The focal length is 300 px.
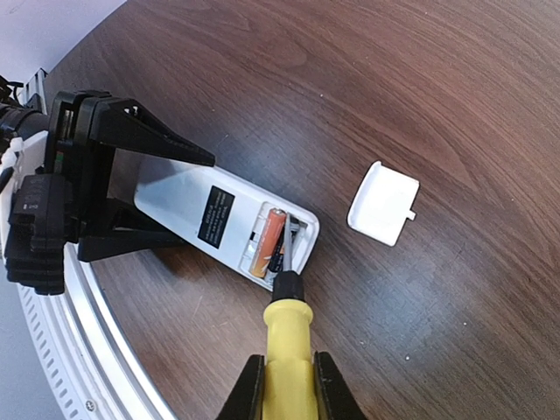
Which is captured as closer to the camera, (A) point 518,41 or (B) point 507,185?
(B) point 507,185

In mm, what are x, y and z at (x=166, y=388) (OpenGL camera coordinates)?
(-87, -133, -179)

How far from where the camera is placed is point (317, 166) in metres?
0.21

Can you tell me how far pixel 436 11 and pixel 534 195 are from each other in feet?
0.70

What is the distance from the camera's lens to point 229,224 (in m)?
0.17

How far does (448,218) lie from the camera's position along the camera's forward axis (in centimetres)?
17.7

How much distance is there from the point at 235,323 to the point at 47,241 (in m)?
0.13

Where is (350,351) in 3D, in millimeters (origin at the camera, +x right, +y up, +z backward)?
(41, -88, -165)

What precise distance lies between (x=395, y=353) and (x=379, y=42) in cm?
25.6

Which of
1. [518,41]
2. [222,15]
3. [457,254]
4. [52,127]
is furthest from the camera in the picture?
[222,15]

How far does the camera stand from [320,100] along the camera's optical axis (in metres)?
0.23

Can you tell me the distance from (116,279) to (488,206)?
0.29m

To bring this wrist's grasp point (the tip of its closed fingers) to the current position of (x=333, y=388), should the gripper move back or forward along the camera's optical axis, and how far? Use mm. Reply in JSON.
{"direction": "back", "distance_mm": 23}

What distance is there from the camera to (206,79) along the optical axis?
0.27 m

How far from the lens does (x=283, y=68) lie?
0.25 meters

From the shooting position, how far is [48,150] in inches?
5.02

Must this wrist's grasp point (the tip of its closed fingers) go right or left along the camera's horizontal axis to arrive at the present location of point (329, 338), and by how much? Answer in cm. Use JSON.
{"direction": "right", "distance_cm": 2.6}

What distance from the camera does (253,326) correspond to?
7.18 inches

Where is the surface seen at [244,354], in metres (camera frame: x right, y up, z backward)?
(-0.026, -0.096, -0.177)

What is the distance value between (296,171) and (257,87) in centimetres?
9.4

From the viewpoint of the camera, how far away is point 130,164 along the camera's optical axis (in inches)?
10.00

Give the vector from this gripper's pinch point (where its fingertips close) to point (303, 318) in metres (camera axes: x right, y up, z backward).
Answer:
(0.005, 0.015, -0.010)

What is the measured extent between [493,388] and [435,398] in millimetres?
42

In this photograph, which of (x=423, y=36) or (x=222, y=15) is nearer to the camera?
(x=423, y=36)

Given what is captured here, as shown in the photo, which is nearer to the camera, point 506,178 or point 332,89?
point 506,178

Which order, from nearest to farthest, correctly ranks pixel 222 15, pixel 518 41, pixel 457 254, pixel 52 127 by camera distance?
pixel 52 127 < pixel 457 254 < pixel 518 41 < pixel 222 15

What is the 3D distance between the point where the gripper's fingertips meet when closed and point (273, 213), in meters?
0.09
